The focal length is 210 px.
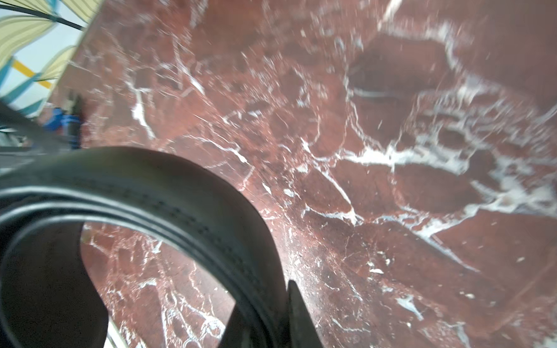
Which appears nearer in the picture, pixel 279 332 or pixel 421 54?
pixel 279 332

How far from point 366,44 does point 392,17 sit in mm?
37

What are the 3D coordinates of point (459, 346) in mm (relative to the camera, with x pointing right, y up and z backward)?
(164, -147, -205)

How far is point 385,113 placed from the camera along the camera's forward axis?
0.237 m

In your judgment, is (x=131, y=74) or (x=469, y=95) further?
(x=131, y=74)

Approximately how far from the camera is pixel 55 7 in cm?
39.4

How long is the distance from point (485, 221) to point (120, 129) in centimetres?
48.4

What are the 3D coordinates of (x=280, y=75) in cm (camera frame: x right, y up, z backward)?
(0.2, 11.8, -27.2)

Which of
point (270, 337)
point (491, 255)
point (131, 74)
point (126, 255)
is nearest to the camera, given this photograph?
point (270, 337)

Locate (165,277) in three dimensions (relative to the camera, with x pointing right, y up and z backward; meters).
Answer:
(-0.160, -0.135, -0.292)

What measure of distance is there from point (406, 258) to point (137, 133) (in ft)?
1.293

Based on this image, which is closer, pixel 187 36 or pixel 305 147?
pixel 305 147

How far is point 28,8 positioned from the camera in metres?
0.368

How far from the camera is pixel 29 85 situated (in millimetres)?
428

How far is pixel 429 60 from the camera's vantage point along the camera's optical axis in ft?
0.755

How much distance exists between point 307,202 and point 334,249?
55 mm

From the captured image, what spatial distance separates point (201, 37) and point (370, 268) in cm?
36.3

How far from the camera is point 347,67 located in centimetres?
25.2

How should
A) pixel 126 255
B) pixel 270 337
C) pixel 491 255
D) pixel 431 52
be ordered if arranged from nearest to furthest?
pixel 270 337
pixel 491 255
pixel 431 52
pixel 126 255

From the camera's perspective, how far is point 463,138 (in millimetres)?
217

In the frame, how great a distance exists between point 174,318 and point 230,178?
0.194 meters

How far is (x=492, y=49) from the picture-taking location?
0.712 feet

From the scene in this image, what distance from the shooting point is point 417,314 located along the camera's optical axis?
8.46 inches
